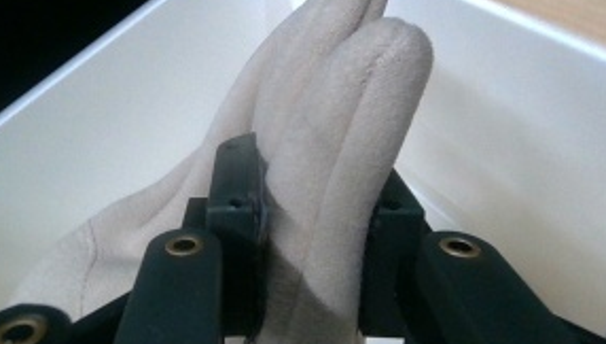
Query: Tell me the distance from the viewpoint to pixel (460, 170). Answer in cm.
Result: It's roughly 21.5 cm from the lens.
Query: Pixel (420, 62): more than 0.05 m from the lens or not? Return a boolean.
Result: True
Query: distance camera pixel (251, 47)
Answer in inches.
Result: It's about 9.2 in away.
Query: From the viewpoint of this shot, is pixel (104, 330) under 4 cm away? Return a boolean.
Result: False
